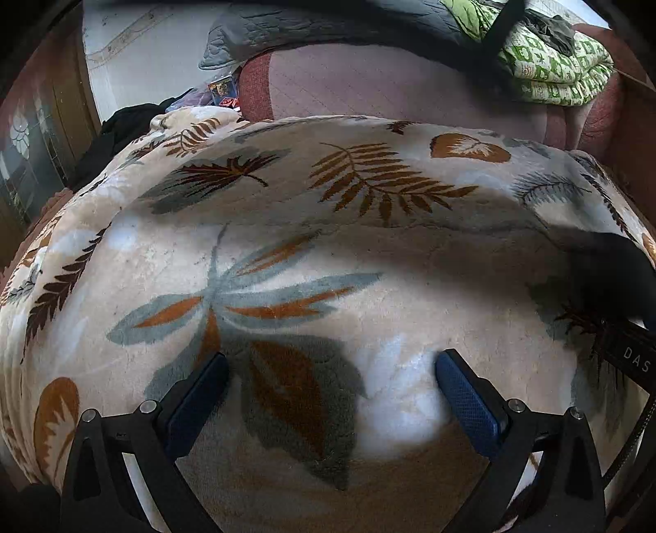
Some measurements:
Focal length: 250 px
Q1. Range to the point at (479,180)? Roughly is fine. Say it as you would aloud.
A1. Twenty-three centimetres

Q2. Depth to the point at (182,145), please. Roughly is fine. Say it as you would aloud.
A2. Thirty-four centimetres

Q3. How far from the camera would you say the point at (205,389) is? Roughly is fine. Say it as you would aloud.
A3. Eight centimetres

